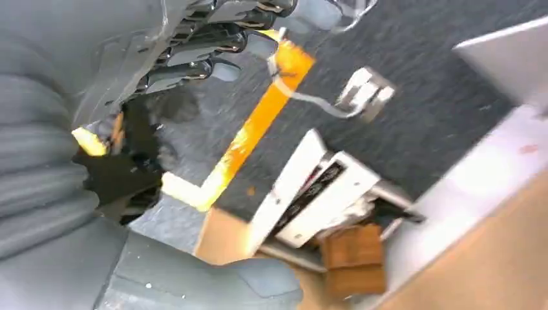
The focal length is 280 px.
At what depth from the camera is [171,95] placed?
0.546m
